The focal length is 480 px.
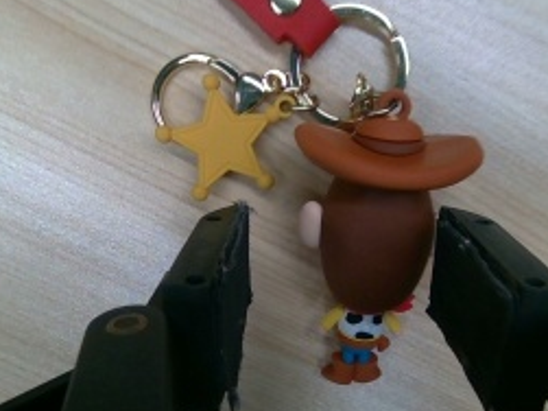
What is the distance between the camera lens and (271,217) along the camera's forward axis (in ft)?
0.409

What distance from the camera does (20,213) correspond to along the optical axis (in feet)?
0.403

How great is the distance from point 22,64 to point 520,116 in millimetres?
126

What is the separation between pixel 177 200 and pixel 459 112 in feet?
0.252

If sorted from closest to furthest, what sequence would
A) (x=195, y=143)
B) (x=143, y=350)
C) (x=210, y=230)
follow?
(x=143, y=350), (x=210, y=230), (x=195, y=143)

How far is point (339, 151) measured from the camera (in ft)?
0.276

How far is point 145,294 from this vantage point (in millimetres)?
126

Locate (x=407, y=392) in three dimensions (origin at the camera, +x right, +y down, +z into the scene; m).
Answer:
(0.038, 0.054, 0.132)

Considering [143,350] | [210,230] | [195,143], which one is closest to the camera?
[143,350]

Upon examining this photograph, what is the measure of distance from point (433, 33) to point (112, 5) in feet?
0.260

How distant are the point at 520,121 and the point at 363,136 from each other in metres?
0.063

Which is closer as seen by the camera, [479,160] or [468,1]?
[479,160]

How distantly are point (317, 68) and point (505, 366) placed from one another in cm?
8.1

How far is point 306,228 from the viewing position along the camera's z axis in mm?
99

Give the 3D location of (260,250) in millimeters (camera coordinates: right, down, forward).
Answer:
(-3, 12, 125)

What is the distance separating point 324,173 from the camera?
12.4 cm

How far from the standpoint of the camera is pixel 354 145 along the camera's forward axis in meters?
0.086

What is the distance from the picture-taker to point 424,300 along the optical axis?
0.128m

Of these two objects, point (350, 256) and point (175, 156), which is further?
point (175, 156)

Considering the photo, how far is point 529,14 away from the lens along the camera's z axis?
0.394 feet

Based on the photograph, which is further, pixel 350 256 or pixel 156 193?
pixel 156 193

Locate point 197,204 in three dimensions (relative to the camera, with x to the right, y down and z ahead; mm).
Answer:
(-19, 0, 124)
